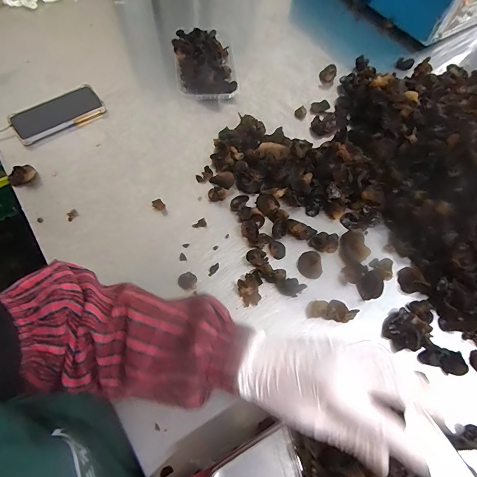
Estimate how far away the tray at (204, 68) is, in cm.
69.9
